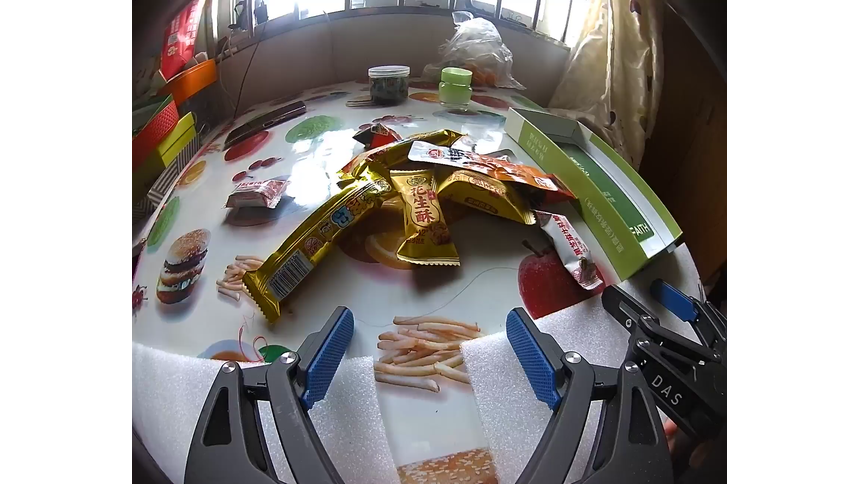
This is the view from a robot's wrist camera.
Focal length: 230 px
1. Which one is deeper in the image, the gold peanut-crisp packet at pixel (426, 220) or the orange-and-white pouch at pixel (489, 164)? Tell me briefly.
I think the orange-and-white pouch.
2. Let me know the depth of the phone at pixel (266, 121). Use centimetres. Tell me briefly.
It's roughly 27.2 centimetres from the lens.
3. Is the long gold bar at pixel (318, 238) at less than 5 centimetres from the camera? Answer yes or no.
No.
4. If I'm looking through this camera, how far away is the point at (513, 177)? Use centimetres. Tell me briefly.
Roughly 16.3 centimetres.
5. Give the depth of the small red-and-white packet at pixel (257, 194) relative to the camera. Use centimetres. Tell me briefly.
It's about 15.0 centimetres away.
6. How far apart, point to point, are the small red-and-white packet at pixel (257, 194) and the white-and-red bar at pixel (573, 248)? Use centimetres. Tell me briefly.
They're about 24.7 centimetres apart.
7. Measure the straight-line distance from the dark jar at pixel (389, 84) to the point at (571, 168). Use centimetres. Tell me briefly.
Looks like 30.1 centimetres.
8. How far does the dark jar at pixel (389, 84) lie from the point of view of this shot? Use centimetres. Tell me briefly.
About 29.7 centimetres from the camera.
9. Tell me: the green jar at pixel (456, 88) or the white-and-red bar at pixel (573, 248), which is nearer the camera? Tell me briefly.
The nearer one is the white-and-red bar.
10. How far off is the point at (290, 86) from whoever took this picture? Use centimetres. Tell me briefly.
Somewhere near 40.8 centimetres.
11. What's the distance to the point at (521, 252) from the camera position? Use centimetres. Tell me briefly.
The depth is 15.4 centimetres.
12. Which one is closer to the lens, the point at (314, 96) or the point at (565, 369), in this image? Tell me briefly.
The point at (565, 369) is closer.
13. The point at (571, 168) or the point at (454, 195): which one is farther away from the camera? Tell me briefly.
the point at (571, 168)
